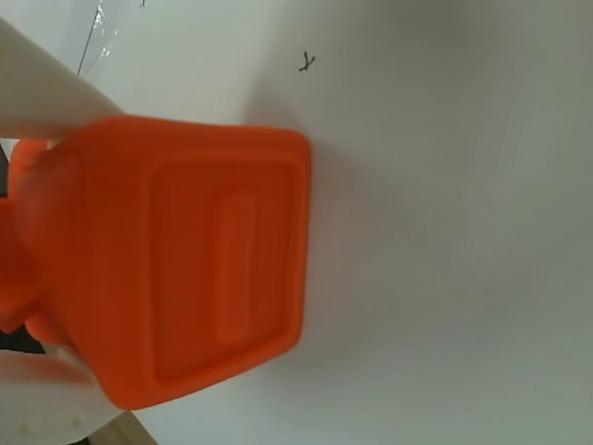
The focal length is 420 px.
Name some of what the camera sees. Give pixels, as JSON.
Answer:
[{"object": "orange square", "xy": [185, 268]}]

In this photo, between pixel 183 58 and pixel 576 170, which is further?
pixel 183 58

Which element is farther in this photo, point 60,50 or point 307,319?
point 60,50

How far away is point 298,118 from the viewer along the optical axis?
79mm

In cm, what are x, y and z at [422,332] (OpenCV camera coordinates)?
(2.3, 2.1, 6.8)

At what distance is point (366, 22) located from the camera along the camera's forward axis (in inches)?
2.70

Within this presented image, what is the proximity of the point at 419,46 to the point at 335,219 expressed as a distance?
0.034 m

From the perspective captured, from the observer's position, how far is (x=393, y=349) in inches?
2.83

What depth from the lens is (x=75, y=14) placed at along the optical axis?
5.32 inches

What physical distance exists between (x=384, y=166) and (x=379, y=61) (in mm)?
18

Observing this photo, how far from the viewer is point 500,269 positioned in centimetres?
5.9

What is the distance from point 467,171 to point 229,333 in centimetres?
4.8

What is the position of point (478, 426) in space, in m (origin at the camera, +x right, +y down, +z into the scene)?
(0.035, 0.039, 0.062)

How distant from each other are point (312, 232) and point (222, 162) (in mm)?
24

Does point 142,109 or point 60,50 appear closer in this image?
point 142,109

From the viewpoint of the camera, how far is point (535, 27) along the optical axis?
5.1 cm

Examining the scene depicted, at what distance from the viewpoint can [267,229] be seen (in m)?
0.074

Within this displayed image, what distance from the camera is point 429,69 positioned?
6.3 cm
